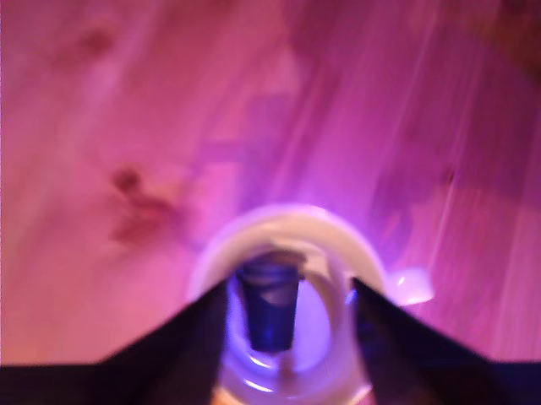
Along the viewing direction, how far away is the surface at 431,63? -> ~30.1 cm
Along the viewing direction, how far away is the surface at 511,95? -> ~29.6 cm
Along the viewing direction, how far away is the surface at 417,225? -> ~25.9 cm
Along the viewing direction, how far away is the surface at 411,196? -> ~26.5 cm
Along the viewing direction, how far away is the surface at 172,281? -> ~23.9 cm
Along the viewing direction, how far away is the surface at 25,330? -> ~22.6 cm
